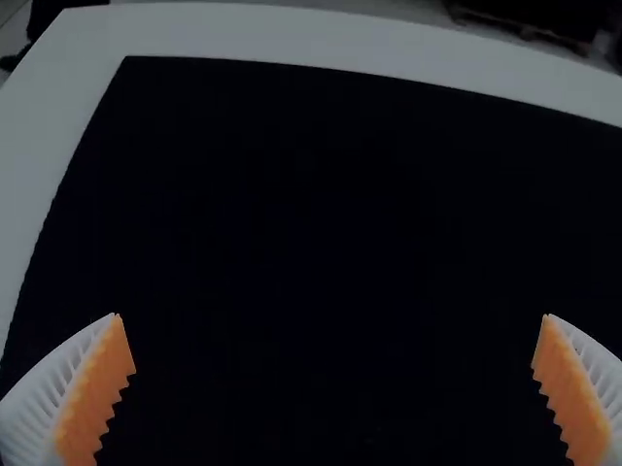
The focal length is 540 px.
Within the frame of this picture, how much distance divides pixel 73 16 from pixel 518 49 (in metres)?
0.906

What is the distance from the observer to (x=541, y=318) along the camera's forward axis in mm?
518

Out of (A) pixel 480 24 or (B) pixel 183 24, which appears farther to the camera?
(A) pixel 480 24

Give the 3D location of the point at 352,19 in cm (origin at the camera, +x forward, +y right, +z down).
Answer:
(92.8, 2.5, -41.8)

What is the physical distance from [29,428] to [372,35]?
0.917 meters

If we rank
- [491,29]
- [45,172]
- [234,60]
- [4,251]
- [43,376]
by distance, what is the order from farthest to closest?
[491,29] → [234,60] → [45,172] → [4,251] → [43,376]

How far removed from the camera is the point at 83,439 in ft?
0.295

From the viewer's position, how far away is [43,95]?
63.3 centimetres

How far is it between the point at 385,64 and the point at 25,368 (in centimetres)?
69.0

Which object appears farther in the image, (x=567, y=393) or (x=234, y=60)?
(x=234, y=60)

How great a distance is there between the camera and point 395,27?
93.7cm

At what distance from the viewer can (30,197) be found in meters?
0.506

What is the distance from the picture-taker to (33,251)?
456mm

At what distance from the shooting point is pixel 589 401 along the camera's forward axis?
87 mm

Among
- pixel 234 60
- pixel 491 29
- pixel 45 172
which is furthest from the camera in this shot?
pixel 491 29

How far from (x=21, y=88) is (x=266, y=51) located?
40.2 cm

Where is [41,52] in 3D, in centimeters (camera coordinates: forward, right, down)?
(71.4, -50.4, -32.1)

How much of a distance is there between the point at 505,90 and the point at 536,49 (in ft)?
7.879

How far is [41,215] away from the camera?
0.494 meters

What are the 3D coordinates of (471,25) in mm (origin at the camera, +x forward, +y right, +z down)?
(2884, 796, -1301)

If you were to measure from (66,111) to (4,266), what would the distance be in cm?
27.0

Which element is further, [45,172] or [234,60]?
[234,60]

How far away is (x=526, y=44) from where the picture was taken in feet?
9.473
